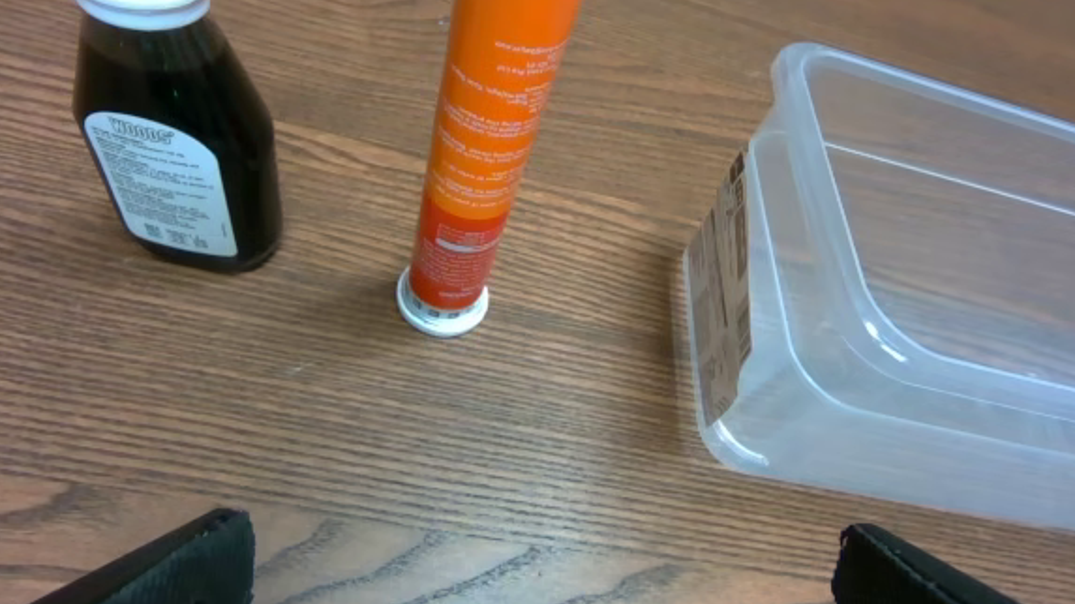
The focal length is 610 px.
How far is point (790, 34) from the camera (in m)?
0.43
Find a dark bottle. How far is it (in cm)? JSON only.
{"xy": [171, 113], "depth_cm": 15.7}
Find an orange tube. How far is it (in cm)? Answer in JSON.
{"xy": [513, 27], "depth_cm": 12.9}
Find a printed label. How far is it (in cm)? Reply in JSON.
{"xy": [158, 166], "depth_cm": 17.1}
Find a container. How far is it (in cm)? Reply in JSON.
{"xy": [935, 391], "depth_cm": 14.8}
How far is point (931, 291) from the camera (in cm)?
31.6
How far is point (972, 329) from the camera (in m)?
0.31
